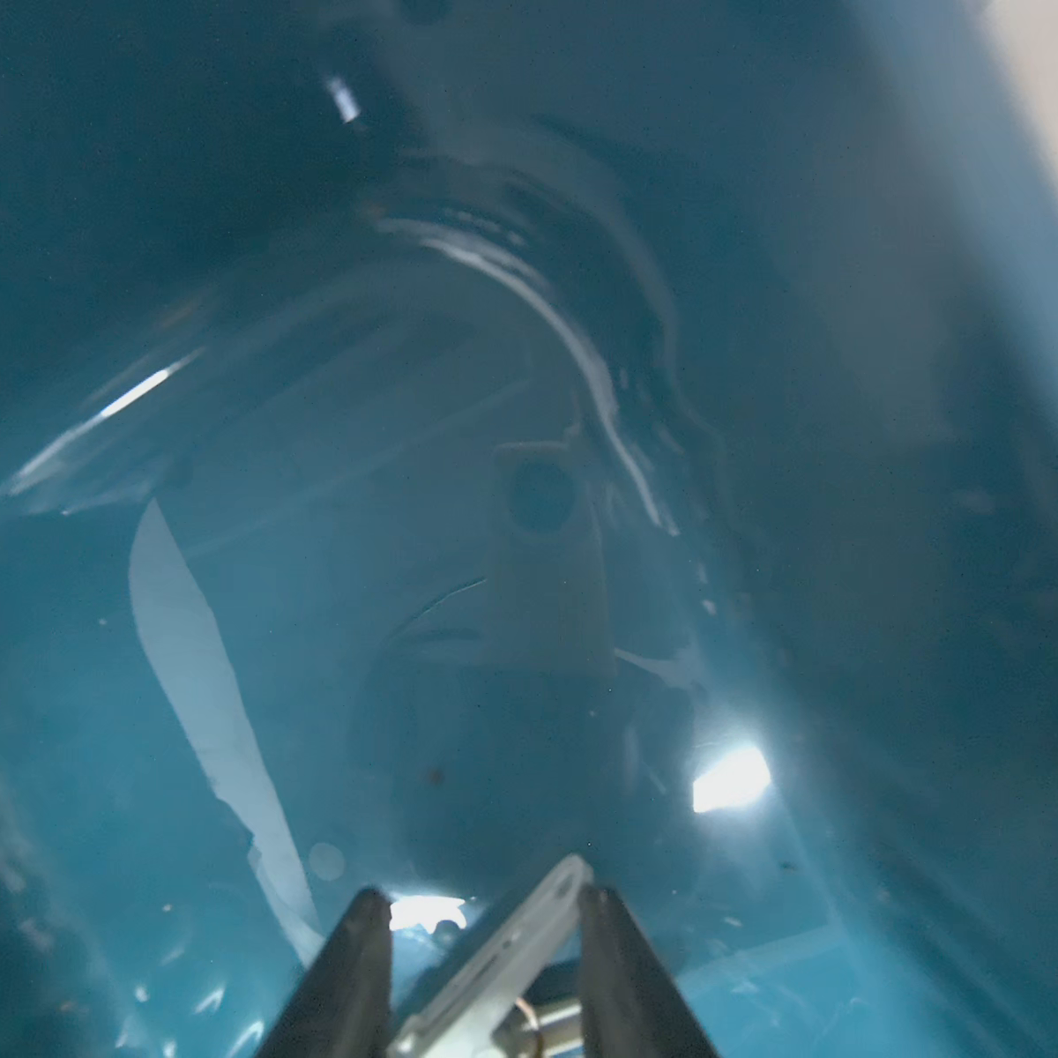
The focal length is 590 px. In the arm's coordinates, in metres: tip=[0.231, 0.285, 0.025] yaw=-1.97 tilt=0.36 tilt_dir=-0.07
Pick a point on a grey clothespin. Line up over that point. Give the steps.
Grey clothespin: pixel (508, 951)
Going straight down, the gripper lands at: (504, 841)
Error right in the image ≈ 0.001 m
Error up in the image ≈ -0.016 m
Image right, in the arm's axes = (cos(yaw), sin(yaw)) = (cos(-1.97), sin(-1.97)) = (-0.389, -0.921)
Image up, in the arm's axes = (-sin(yaw), cos(yaw)) = (0.921, -0.389)
Move = error right × image right + error up × image up = 0.001 × (-0.389, -0.921) + (-0.016) × (0.921, -0.389) = (-0.015, 0.005) m
Target = tip + move = (0.231, 0.285) + (-0.015, 0.005) = (0.216, 0.290) m
Distance to move = √((-0.015)² + 0.005²) = 0.016 m
Lined up before the move (within 0.02 m)? 0.016 < 0.02, so yes
